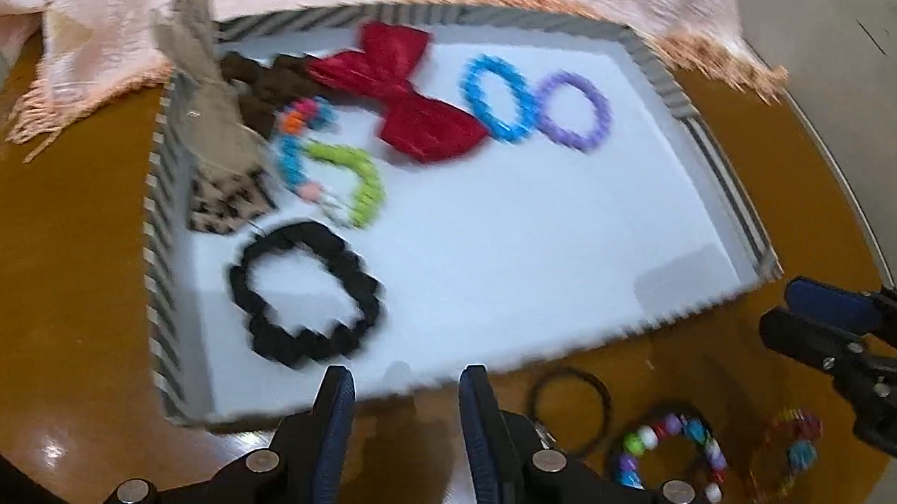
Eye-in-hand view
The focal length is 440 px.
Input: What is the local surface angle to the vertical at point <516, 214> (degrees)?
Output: 89
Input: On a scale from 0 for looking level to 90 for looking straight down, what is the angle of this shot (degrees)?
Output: 61
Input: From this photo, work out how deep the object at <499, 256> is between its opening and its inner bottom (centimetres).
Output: 3.4
